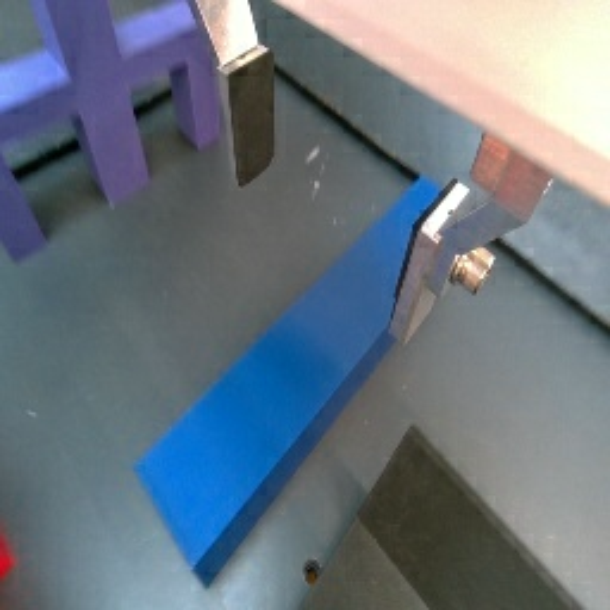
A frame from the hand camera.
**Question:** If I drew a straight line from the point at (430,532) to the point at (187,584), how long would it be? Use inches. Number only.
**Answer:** 4.0

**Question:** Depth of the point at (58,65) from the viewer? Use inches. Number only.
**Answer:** 8.0

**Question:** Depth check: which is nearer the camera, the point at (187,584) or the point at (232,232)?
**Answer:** point at (187,584)

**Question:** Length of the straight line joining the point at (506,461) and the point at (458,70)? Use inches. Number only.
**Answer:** 6.8

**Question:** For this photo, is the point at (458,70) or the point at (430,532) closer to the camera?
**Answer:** point at (458,70)

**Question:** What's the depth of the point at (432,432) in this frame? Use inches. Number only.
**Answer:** 7.6

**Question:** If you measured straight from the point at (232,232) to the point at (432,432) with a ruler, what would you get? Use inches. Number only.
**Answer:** 6.0

